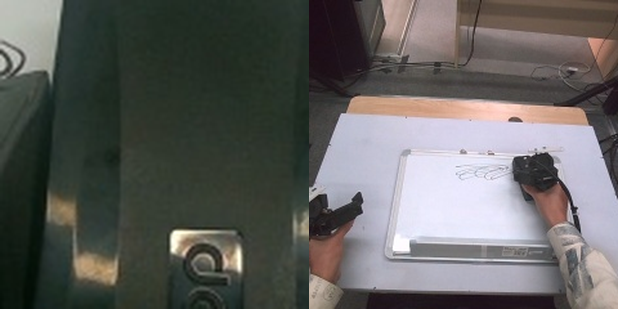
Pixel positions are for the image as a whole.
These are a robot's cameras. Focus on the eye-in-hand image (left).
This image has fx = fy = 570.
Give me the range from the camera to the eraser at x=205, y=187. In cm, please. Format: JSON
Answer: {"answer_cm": 8.2}
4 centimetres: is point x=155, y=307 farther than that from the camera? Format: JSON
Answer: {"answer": true}
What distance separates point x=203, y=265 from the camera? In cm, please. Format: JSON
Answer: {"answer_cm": 7.8}
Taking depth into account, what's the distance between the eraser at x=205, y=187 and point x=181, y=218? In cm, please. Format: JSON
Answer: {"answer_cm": 0.6}
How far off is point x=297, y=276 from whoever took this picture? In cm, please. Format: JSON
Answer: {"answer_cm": 7.7}
